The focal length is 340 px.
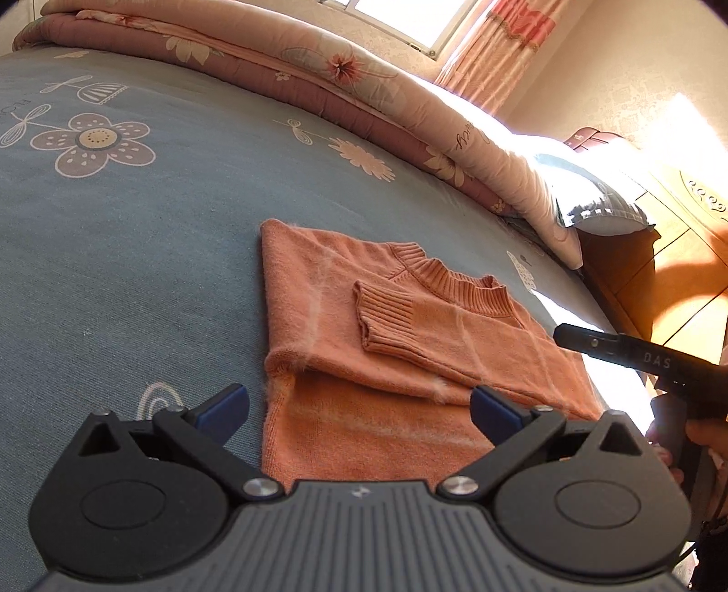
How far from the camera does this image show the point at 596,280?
3.170 feet

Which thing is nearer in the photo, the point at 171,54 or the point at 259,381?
the point at 259,381

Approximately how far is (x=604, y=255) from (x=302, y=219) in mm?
1116

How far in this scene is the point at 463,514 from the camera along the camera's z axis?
0.162 ft

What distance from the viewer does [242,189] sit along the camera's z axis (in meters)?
0.342

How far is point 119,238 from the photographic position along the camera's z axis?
0.214 meters

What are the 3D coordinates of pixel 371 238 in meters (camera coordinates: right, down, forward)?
(0.014, -0.085, 0.414)

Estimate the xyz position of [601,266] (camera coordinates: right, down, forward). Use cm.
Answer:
(85.1, -14.4, 97.2)

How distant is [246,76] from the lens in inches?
24.75

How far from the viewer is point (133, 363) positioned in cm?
16.6

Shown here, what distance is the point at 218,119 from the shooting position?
44.8cm

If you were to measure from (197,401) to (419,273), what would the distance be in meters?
0.287

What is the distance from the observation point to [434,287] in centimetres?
39.2

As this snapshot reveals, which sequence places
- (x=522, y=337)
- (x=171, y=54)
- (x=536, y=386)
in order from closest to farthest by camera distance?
1. (x=536, y=386)
2. (x=522, y=337)
3. (x=171, y=54)

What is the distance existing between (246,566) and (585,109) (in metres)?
2.224

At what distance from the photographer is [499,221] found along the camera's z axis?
88.6 centimetres

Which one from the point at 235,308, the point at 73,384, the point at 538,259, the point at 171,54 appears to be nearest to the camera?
the point at 73,384

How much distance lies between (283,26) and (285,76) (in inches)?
5.30

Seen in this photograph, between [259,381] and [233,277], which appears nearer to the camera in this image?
[259,381]

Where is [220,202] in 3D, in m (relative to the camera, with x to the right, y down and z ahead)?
(-0.139, -0.105, 0.307)

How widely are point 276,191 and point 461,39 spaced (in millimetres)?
2240

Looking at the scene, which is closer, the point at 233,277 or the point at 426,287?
the point at 233,277

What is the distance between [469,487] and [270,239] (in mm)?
262
